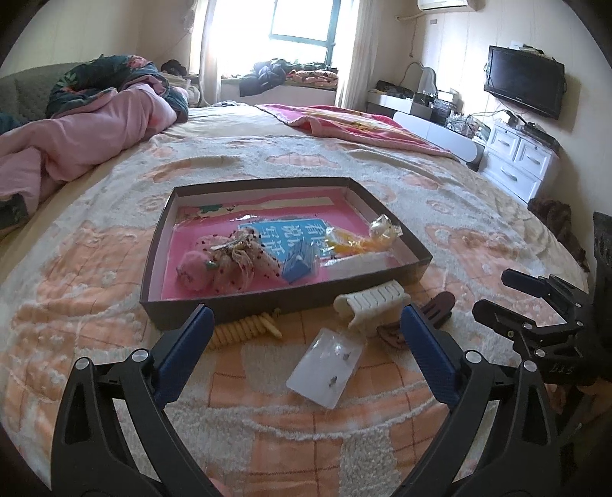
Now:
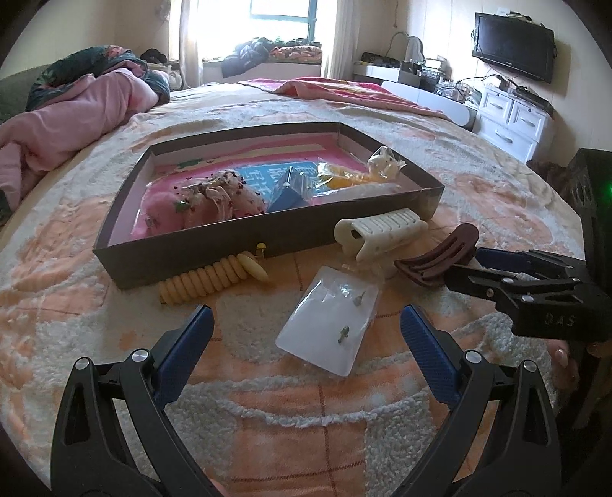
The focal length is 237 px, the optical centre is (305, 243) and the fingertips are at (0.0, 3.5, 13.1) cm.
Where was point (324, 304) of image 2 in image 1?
[321, 359]
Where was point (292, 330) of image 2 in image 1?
[297, 376]
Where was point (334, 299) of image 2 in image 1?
[328, 356]
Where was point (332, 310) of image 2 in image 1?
[327, 363]
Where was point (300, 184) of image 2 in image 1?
[310, 257]
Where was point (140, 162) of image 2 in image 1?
[167, 206]
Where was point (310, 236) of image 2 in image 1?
[314, 302]
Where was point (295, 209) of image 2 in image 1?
[304, 285]
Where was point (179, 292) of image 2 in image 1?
[213, 340]
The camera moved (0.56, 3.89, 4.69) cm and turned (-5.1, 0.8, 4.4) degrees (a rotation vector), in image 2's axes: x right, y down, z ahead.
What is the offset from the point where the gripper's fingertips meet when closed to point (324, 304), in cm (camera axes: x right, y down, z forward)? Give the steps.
Same point in image 1: (321, 359)
Lens distortion: too large to triangulate
Depth ≈ 12.7 cm
Right of the camera ≈ 1.1 cm
Down from the camera ≈ 3.4 cm
From the fingertips = (right, down, depth) − fingertips = (1.1, 3.4, 12.7) − (0.0, 3.5, 13.1) = (1.1, -0.1, -0.4) cm
Between the fingers? yes
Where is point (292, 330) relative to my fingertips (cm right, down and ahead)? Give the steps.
Same point in image 1: (297, 376)
Lens distortion: too large to triangulate
Depth ≈ 11.4 cm
Right of the camera ≈ -0.6 cm
Down from the camera ≈ 4.4 cm
From the fingertips = (right, down, depth) − fingertips = (-0.6, 4.4, 11.4) − (0.0, 3.5, 13.1) = (-0.6, 0.9, -1.7) cm
Between the fingers? yes
